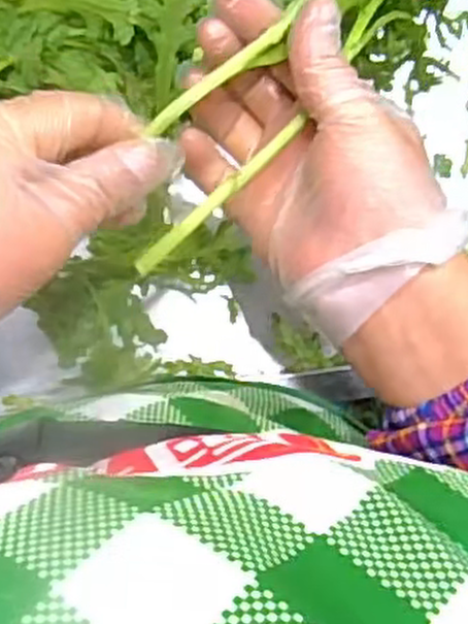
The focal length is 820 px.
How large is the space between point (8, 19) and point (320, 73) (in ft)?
0.560

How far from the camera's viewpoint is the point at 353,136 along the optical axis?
303 mm

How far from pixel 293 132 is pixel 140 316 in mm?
165

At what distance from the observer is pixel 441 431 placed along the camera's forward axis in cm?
29.4

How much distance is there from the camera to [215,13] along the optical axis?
317mm

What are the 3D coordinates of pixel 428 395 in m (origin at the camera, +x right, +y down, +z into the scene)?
(0.072, 0.031, 0.310)

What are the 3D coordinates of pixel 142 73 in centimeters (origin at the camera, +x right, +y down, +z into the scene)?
(-4.4, -11.4, 39.2)

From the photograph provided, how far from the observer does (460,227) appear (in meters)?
0.308

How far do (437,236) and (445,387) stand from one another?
0.183 ft

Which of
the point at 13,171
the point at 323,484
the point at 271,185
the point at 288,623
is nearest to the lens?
the point at 288,623

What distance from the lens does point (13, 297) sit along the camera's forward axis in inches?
11.04

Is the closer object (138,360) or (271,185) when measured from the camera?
(271,185)

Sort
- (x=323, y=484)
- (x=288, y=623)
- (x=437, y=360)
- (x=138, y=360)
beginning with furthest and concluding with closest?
(x=138, y=360), (x=437, y=360), (x=323, y=484), (x=288, y=623)

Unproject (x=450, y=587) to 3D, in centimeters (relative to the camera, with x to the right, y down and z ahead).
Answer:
(4.9, 6.3, 19.0)

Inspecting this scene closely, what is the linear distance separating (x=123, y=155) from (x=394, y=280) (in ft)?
0.363

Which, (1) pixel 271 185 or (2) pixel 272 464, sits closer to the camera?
(2) pixel 272 464

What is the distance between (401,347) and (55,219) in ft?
0.441

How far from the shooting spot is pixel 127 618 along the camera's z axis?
0.556 ft

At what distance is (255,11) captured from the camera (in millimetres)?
320

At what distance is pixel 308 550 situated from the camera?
193 mm

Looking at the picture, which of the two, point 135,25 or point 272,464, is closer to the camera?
point 272,464

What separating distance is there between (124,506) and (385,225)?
15.1 cm

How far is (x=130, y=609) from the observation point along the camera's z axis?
0.561 feet
